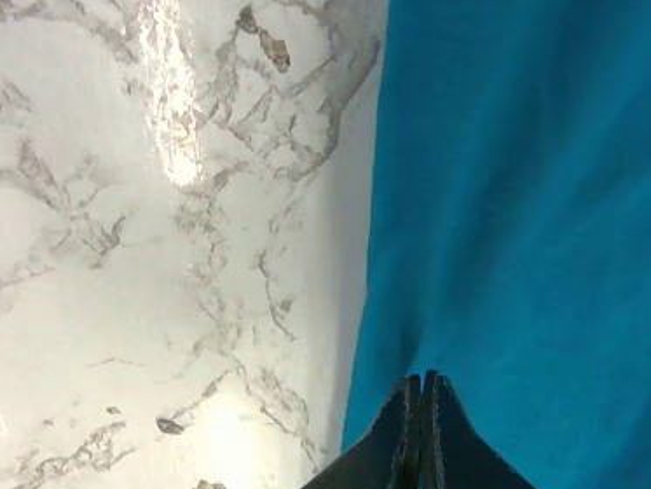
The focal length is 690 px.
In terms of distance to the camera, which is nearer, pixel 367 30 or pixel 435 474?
pixel 435 474

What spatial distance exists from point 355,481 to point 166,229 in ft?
0.27

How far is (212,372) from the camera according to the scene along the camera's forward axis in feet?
0.56

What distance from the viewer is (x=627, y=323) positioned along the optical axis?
157 millimetres

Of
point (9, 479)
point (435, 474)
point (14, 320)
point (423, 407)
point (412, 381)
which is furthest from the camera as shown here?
point (9, 479)

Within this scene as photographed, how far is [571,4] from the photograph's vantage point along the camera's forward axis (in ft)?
0.42

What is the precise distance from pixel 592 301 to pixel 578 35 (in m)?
0.06

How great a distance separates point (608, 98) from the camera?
13.4cm

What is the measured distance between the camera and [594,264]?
152 millimetres

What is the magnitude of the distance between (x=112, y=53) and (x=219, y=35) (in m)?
0.02

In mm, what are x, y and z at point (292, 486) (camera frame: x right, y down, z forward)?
(-9, 68, 190)

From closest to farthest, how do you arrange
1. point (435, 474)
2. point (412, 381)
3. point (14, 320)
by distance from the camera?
point (435, 474) < point (412, 381) < point (14, 320)

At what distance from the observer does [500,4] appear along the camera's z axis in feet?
0.43

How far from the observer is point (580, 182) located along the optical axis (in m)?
0.14

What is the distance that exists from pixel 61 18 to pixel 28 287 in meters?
0.06

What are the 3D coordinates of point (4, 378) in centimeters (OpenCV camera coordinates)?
(-7.6, 3.2, 17.3)

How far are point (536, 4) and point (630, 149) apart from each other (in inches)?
1.44

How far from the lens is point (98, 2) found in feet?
0.44

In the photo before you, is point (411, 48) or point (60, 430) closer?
point (411, 48)

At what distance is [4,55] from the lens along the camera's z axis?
0.14 metres

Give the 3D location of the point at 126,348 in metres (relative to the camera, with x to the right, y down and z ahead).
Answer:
(-0.046, 0.025, 0.169)

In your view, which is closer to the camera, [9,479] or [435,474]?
[435,474]

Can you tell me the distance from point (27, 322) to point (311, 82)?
86 mm
